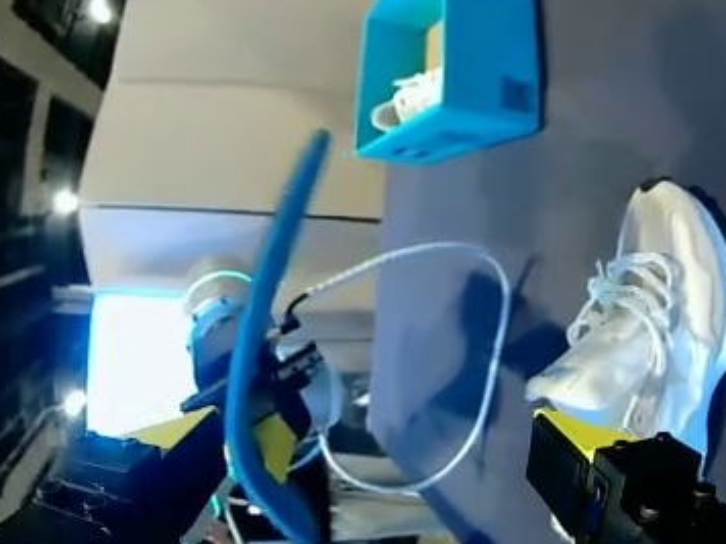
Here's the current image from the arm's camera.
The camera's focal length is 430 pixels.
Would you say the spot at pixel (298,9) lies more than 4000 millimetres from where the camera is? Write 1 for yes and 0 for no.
0
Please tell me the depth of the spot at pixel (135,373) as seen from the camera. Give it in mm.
1747 millimetres.
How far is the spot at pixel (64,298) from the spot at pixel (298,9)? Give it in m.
4.883 metres.
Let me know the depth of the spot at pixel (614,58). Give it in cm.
34.8 centimetres.
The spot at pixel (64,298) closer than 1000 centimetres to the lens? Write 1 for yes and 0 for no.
1
